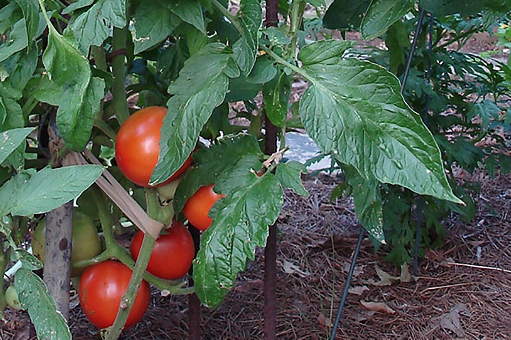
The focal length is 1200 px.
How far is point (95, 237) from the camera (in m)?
1.243
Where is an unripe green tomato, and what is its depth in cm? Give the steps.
Pixel: (79, 242)
Opposite edges: (33, 243), (99, 238)
Span in the image = sqrt((99 - 33)^2 + (243 - 238)^2) = 66 px
Real span: about 6.9 cm
Distance = focal length * real span / span in the image = 1200 * 6.9 / 66 = 125.5 cm
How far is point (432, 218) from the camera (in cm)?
159.0
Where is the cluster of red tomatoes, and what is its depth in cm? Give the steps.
Pixel: (168, 242)
Opposite edges: (107, 327), (166, 109)
Span in the image = sqrt((166 - 107)^2 + (327 - 109)^2) = 226 px
Real span: about 22.4 cm
Distance = focal length * real span / span in the image = 1200 * 22.4 / 226 = 118.9 cm
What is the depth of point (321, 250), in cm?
167.7
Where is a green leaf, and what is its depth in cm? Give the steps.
Pixel: (369, 120)
Opposite edges: (299, 51), (451, 201)
Span in the image = sqrt((451 - 299)^2 + (201 - 51)^2) = 214 px
Real span: about 17.7 cm
Distance = focal length * real span / span in the image = 1200 * 17.7 / 214 = 99.3 cm
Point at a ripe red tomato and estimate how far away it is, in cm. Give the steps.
Pixel: (142, 145)
Opposite edges: (141, 184), (142, 108)
Span in the image = sqrt((142 - 141)^2 + (184 - 108)^2) = 76 px
Real span: about 7.0 cm
Distance = focal length * real span / span in the image = 1200 * 7.0 / 76 = 110.5 cm
